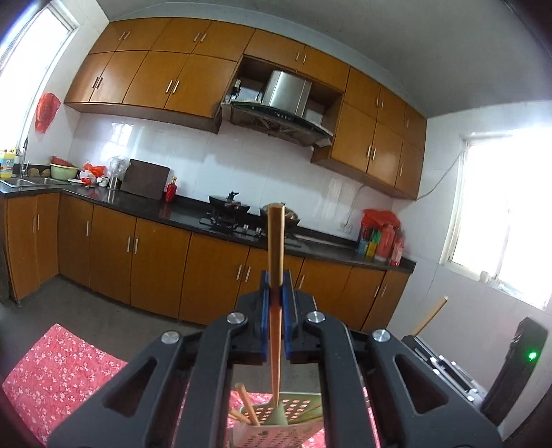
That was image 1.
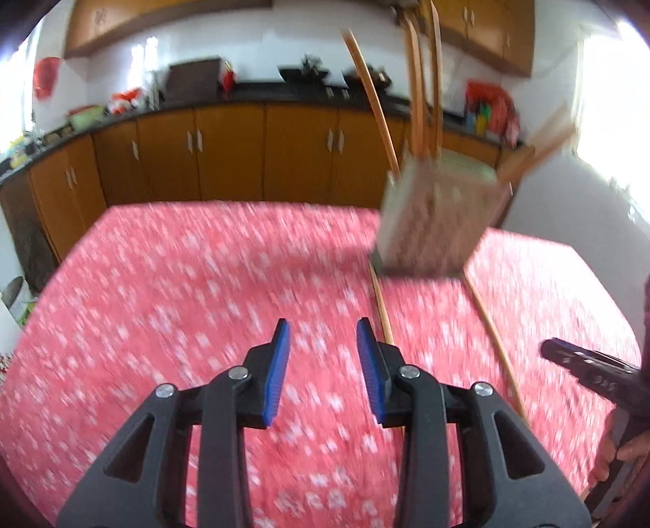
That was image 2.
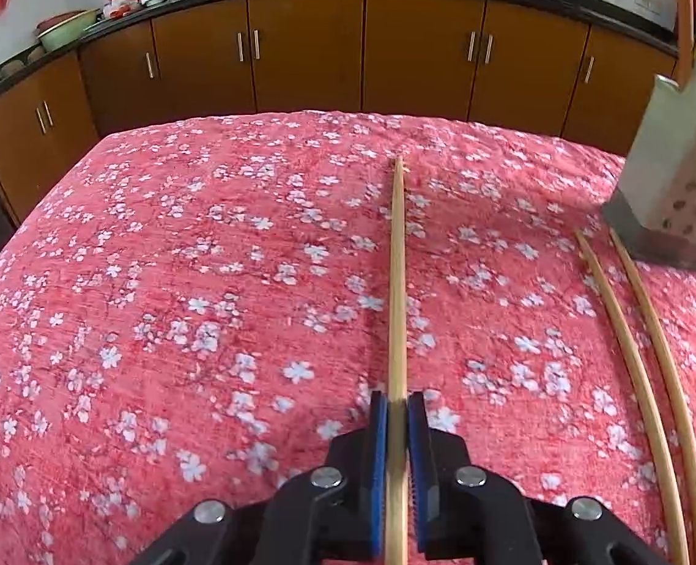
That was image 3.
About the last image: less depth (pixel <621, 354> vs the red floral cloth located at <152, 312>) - Pixel <621, 354>
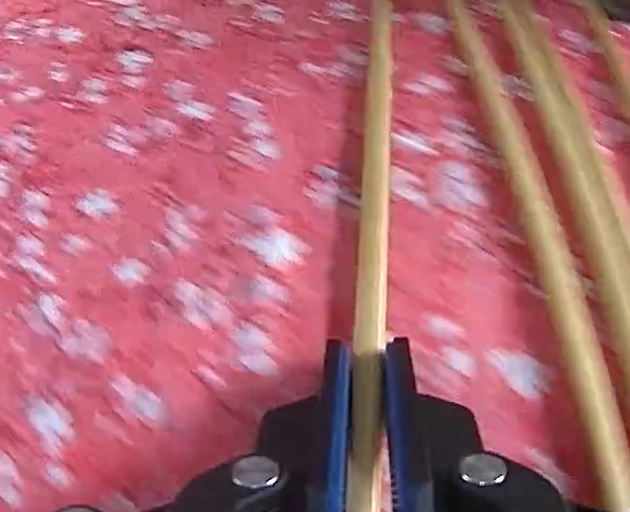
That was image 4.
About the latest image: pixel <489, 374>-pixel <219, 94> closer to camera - Pixel <489, 374>
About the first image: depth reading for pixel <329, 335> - 6.6 cm
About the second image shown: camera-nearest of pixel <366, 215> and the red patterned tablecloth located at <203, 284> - The red patterned tablecloth located at <203, 284>
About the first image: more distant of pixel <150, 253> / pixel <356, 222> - Pixel <356, 222>
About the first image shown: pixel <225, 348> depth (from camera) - 6.0 cm
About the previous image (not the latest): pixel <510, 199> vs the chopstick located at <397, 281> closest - The chopstick located at <397, 281>
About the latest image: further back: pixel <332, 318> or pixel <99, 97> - Pixel <99, 97>
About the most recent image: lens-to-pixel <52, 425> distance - 12.8 cm
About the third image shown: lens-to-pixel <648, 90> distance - 95.2 cm
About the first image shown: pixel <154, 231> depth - 116.6 cm
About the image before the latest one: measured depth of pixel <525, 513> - 5.4 cm
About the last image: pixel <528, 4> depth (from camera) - 20.0 cm
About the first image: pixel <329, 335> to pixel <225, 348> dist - 3.6 cm
